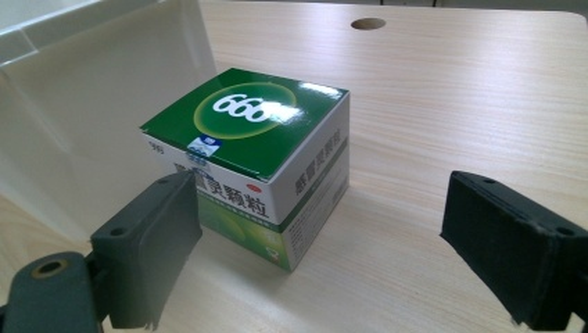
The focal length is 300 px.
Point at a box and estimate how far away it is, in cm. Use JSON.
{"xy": [260, 157], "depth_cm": 13.2}
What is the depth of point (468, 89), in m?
0.291
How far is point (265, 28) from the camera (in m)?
0.475
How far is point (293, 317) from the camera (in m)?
0.160
